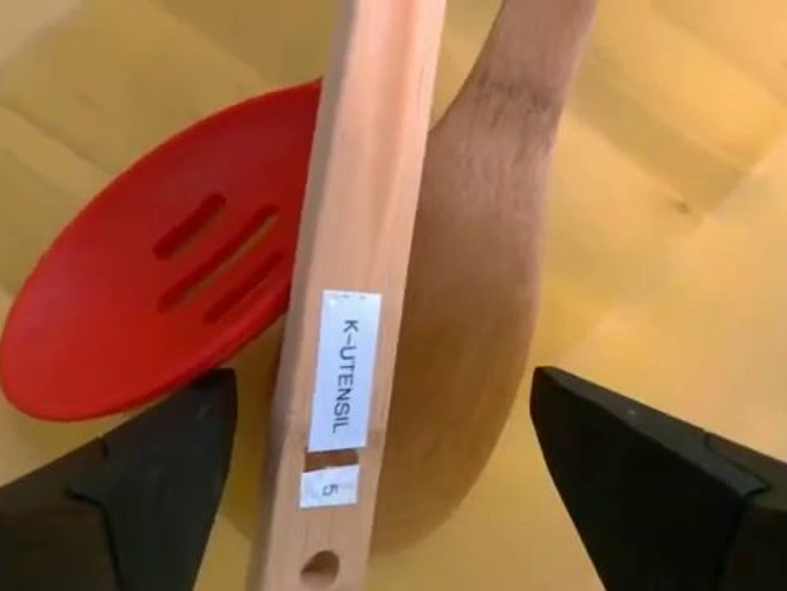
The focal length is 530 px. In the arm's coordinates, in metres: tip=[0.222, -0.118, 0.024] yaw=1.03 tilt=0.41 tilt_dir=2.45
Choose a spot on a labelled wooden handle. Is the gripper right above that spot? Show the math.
Labelled wooden handle: at (358, 247)
Spot straight below the gripper: (393, 386)
Gap right in the image ≈ -0.009 m
Gap up in the image ≈ 0.026 m
Image right, in the arm's axes = (cos(yaw), sin(yaw)) = (cos(1.03), sin(1.03)) = (0.515, 0.857)
Image up, in the arm's axes = (-sin(yaw), cos(yaw)) = (-0.857, 0.515)
Move = gap right × image right + gap up × image up = -0.009 × (0.515, 0.857) + 0.026 × (-0.857, 0.515) = (-0.027, 0.006) m
New position = tip + move = (0.222, -0.118) + (-0.027, 0.006) = (0.195, -0.112) m
Distance to move = √((-0.027)² + 0.006²) = 0.028 m
Lined up (within 0.02 m)? 0.028 ≥ 0.02, so no
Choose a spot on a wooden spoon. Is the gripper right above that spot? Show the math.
Wooden spoon: at (491, 247)
Spot straight below the gripper: (393, 386)
Gap right in the image ≈ 0.024 m
Gap up in the image ≈ 0.031 m
Image right, in the arm's axes = (cos(yaw), sin(yaw)) = (cos(1.03), sin(1.03)) = (0.515, 0.857)
Image up, in the arm's axes = (-sin(yaw), cos(yaw)) = (-0.857, 0.515)
Move = gap right × image right + gap up × image up = 0.024 × (0.515, 0.857) + 0.031 × (-0.857, 0.515) = (-0.014, 0.037) m
New position = tip + move = (0.222, -0.118) + (-0.014, 0.037) = (0.208, -0.081) m
Distance to move = √((-0.014)² + 0.037²) = 0.040 m
Lined up (within 0.02 m)? 0.040 ≥ 0.02, so no
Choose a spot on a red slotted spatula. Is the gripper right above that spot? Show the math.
Red slotted spatula: at (151, 279)
Spot straight below the gripper: (393, 386)
Gap right in the image ≈ -0.052 m
Gap up in the image ≈ 0.023 m
Image right, in the arm's axes = (cos(yaw), sin(yaw)) = (cos(1.03), sin(1.03)) = (0.515, 0.857)
Image up, in the arm's axes = (-sin(yaw), cos(yaw)) = (-0.857, 0.515)
Move = gap right × image right + gap up × image up = -0.052 × (0.515, 0.857) + 0.023 × (-0.857, 0.515) = (-0.046, -0.033) m
New position = tip + move = (0.222, -0.118) + (-0.046, -0.033) = (0.176, -0.151) m
Distance to move = √((-0.046)² + (-0.033)²) = 0.057 m
Lined up (within 0.02 m)? 0.057 ≥ 0.02, so no
